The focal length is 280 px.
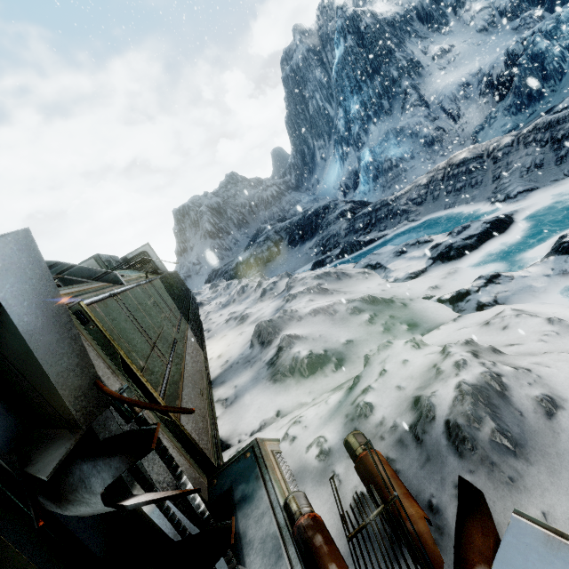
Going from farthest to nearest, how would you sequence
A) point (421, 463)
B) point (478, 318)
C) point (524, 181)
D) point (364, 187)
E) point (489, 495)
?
point (364, 187), point (524, 181), point (478, 318), point (421, 463), point (489, 495)

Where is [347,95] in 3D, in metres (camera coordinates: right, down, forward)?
(7.28, -21.96, 33.06)

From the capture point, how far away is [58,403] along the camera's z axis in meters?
1.07

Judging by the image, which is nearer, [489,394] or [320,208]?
[489,394]

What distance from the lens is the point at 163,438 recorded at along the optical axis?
3232mm

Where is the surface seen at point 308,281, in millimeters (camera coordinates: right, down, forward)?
(851, -112, 10273)

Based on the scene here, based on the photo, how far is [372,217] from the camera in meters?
15.6

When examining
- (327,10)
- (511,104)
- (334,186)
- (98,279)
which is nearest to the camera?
(98,279)

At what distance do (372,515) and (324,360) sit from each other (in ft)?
10.3

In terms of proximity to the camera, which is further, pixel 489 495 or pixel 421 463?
pixel 421 463

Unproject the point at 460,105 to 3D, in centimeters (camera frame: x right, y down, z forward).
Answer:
(1410, -1432, 2273)

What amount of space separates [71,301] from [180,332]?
3714 mm

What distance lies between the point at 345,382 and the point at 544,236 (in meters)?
6.46

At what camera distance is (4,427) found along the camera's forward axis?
1495mm

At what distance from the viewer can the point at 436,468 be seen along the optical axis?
8.07 feet

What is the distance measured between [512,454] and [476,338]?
230cm

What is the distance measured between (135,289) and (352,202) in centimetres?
1639

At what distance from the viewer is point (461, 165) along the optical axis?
12648 millimetres

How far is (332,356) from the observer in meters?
5.45

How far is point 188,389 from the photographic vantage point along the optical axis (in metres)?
4.71

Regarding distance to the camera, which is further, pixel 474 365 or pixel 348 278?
pixel 348 278

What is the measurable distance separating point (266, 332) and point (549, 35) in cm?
2725

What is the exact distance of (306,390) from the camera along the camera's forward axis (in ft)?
16.3
